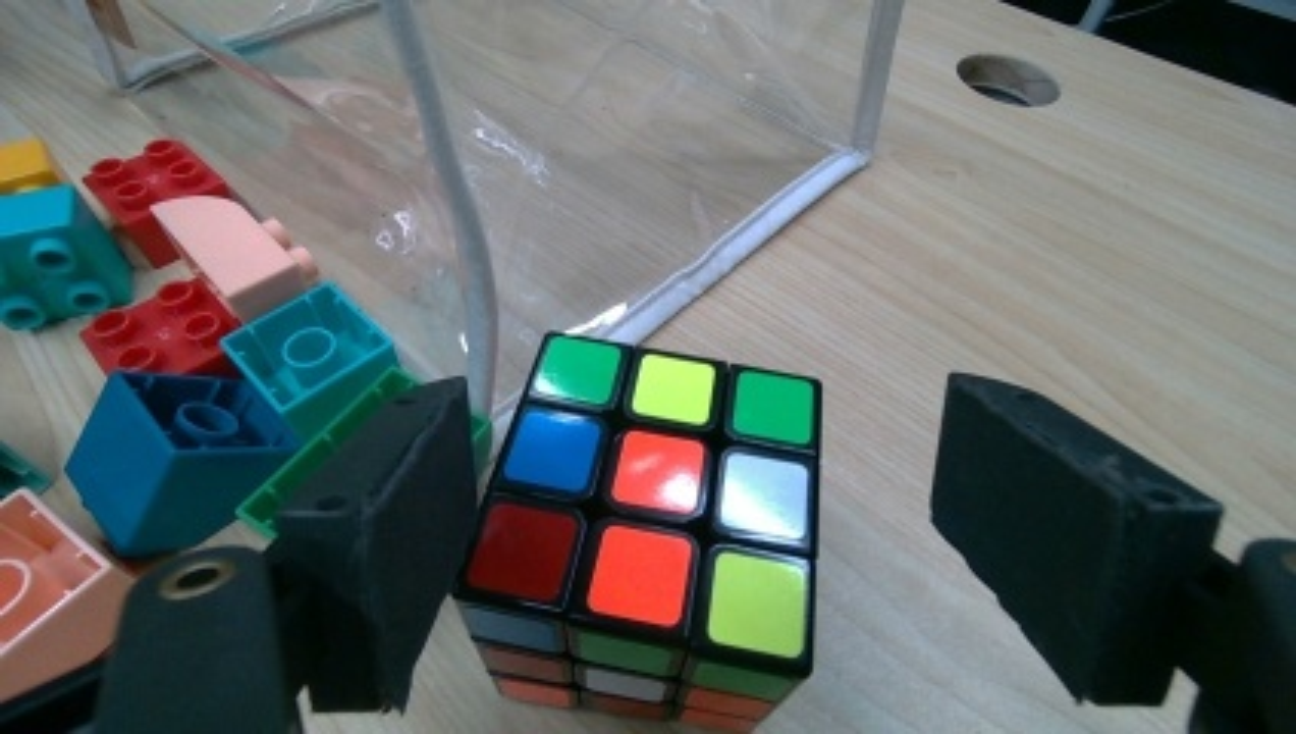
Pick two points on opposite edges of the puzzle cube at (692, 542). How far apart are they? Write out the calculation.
Real size ≈ 5.1 cm
Edge pixels: (485, 508), (811, 562)
Size in the image = √((811 - 485)² + (562 - 508)²) = 330 px
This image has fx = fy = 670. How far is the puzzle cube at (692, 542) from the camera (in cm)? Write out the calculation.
Depth = focal length · real size / size in the image = 670 · 5.1 / 330 = 10.4 cm
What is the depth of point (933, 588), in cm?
16.3
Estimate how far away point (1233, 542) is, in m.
0.175
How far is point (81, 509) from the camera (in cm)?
16.3
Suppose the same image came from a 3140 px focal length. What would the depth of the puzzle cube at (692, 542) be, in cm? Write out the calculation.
Depth = focal length · real size / size in the image = 3140 · 5.1 / 330 = 48.5 cm
